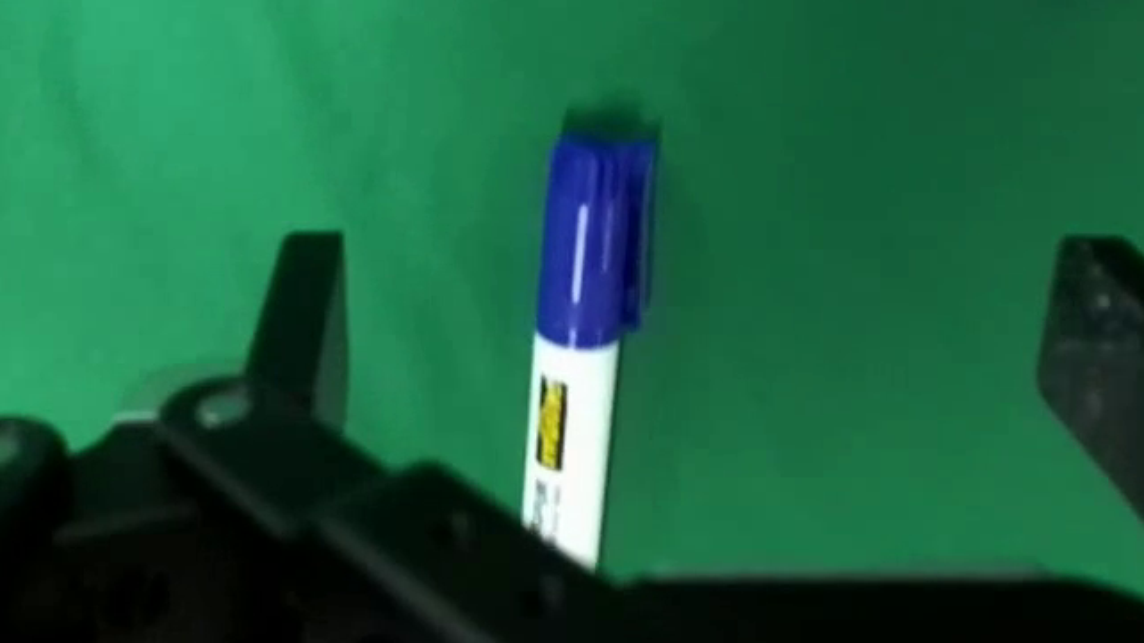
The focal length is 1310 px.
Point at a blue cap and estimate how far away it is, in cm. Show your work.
Position in the image: (599, 171)
Edge pixels: (588, 347), (607, 141)
Span in pixels = √((607 - 588)² + (347 - 141)²) = 207 px
Actual span ≈ 3.8 cm
Depth = focal length · actual span / span in pixels = 1310 · 3.8 / 207 = 24.0 cm
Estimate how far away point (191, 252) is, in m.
0.256
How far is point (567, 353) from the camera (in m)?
0.239
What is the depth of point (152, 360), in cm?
26.5
